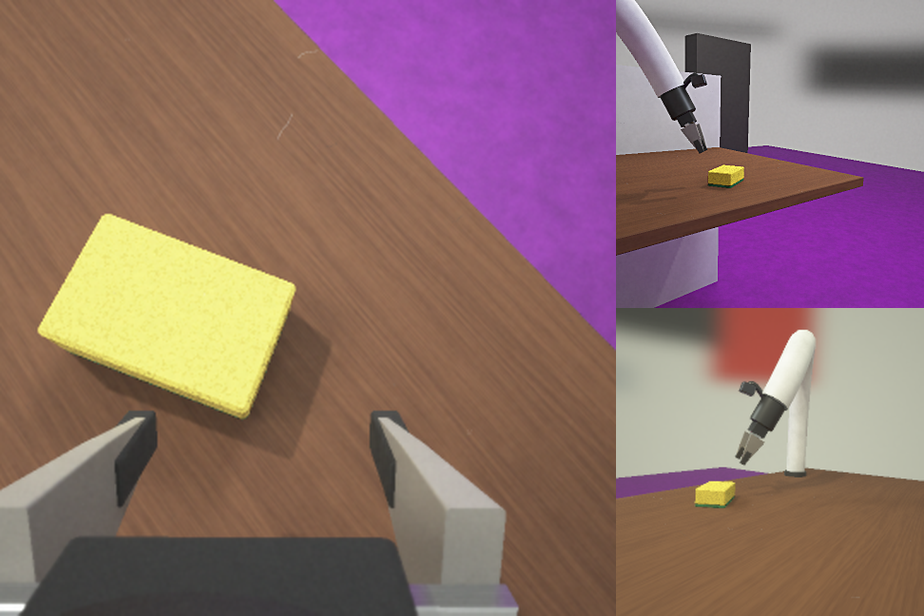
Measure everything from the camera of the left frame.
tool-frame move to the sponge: 46 mm left, 23 mm up, 67 mm forward
